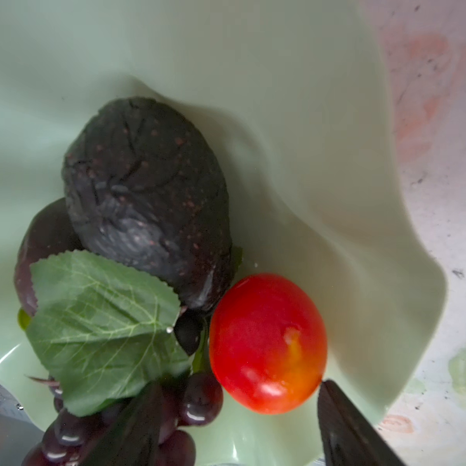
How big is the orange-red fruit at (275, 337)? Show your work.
Physical size ≈ 4.3 cm
Edges: (224, 388), (312, 301)
Size in pixels = √((312 − 224)² + (388 − 301)²) = 124 px
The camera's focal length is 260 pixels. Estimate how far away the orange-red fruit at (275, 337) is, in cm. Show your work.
Depth = focal length × physical size / size in pixels = 260 × 4.3 / 124 = 9.0 cm
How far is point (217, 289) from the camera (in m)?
0.110
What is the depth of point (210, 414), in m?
0.101
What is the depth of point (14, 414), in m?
0.343
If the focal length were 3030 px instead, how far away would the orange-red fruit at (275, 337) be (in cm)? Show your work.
Depth = focal length × physical size / size in pixels = 3030 × 4.3 / 124 = 105.1 cm
